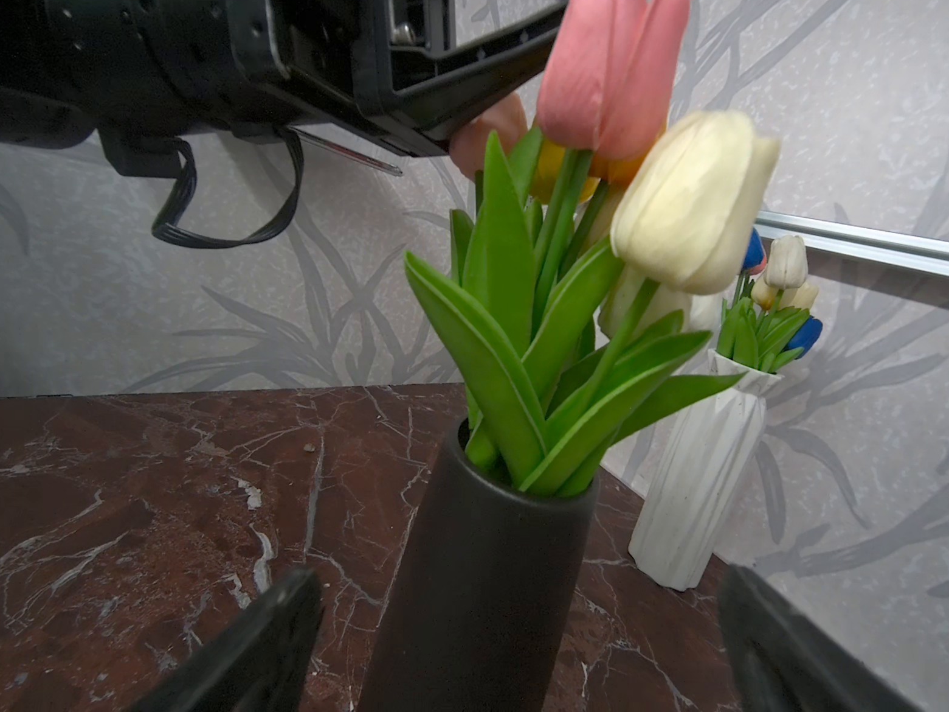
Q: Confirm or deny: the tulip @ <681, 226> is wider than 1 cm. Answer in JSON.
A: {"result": true}
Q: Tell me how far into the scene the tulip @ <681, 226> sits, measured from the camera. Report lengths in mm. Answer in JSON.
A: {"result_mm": 97}
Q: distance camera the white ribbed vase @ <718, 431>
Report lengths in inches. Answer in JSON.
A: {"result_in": 16.0}
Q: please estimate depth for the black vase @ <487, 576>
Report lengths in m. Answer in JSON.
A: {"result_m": 0.160}
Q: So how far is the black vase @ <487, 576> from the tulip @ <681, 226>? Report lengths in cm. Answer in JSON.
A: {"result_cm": 13.6}
